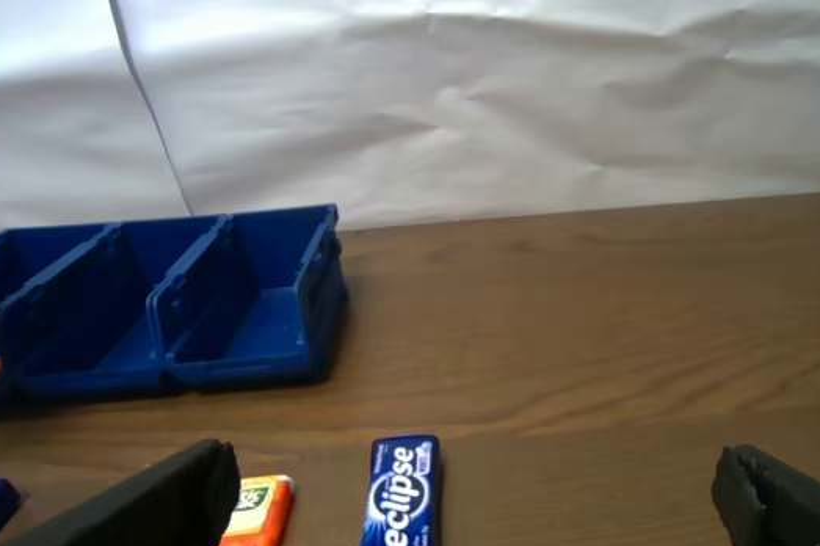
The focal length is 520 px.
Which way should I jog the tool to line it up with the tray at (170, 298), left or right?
left

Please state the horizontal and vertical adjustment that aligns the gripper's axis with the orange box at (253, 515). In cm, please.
left 11.9 cm, then down 15.3 cm

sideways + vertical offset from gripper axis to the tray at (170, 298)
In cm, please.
left 21.9 cm, then down 10.0 cm

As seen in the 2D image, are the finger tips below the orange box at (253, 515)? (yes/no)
no

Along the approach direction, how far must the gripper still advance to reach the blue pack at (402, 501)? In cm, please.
about 9.8 cm

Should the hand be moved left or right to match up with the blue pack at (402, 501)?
left

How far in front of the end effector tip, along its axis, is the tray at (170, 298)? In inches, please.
about 9.0 in

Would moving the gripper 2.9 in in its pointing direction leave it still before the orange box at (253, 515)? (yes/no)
yes

